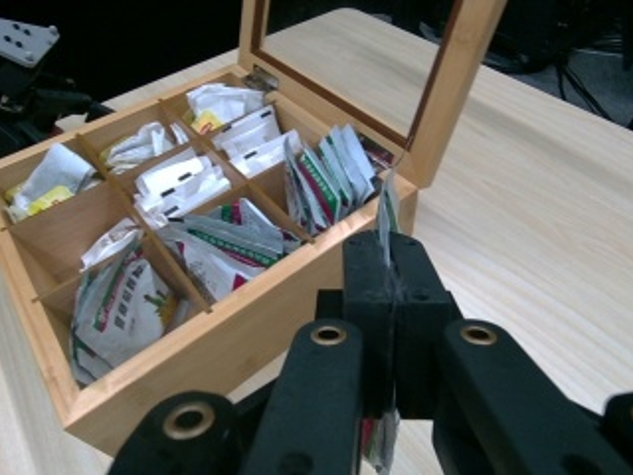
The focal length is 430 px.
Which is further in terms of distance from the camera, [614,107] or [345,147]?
[614,107]

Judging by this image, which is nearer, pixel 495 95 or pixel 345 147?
pixel 345 147

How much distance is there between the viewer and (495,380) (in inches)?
2.29

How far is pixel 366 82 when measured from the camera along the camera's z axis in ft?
1.65

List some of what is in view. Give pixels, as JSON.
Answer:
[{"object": "flat tea sachet", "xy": [384, 224]}]

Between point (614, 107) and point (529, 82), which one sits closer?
point (614, 107)

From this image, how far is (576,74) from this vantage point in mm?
1634

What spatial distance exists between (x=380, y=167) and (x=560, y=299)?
0.531 feet

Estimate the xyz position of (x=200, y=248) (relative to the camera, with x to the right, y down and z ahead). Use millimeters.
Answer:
(-70, 7, 264)

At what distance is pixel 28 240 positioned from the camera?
0.967 feet

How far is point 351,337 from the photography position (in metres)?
0.07

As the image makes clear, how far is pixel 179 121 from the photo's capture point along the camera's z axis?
350 mm

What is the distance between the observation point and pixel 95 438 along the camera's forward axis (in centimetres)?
21.6

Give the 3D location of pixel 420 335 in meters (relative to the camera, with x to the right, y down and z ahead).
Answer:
(0.019, 0.018, 0.077)

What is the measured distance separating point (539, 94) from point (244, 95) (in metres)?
0.33

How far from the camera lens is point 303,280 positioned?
25.3cm

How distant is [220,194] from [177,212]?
29mm

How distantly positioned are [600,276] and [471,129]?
195mm
